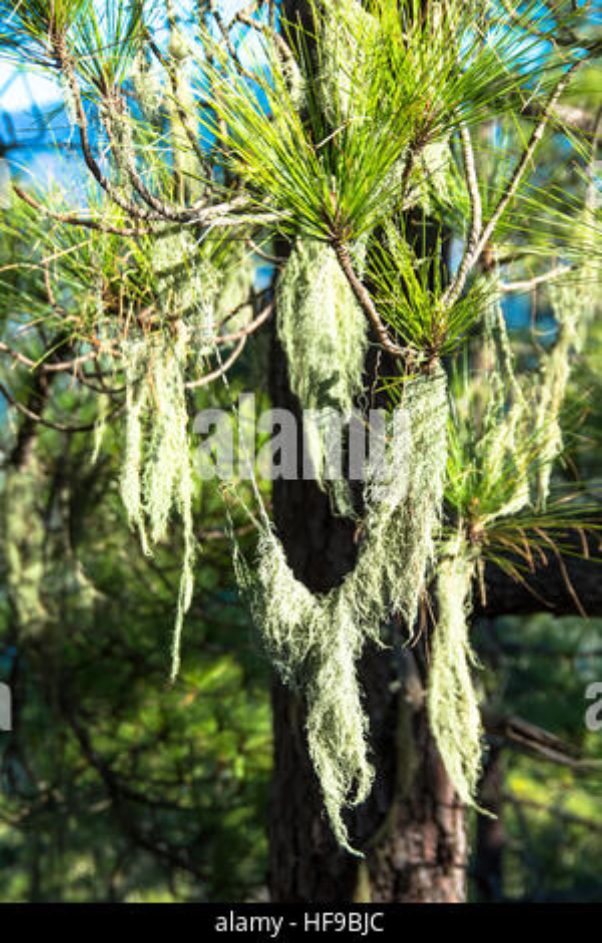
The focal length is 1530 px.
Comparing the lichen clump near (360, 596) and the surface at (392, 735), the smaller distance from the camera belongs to the lichen clump near (360, 596).
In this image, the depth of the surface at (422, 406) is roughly 1.77 m.
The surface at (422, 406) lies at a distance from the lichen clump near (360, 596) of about 0.27 m.
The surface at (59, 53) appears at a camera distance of 1.77 m.
